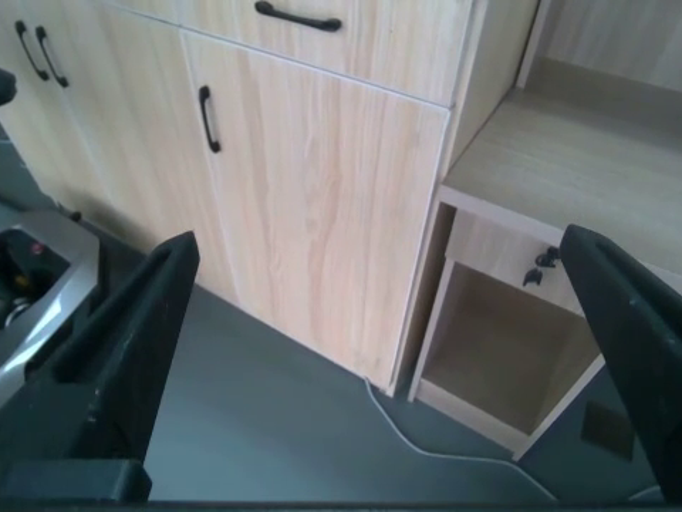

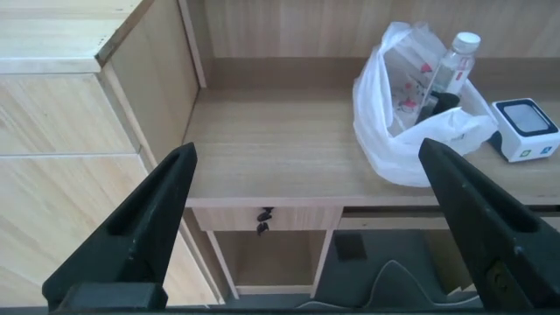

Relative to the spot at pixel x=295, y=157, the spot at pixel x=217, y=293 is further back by 32 cm.
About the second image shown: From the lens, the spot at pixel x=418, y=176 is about 47 cm away.
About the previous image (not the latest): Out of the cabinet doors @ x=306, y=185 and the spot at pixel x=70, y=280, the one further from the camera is the spot at pixel x=70, y=280.
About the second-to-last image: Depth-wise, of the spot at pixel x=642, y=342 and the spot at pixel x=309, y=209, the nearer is the spot at pixel x=642, y=342.
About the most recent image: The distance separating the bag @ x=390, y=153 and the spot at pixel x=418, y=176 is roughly 7 cm.
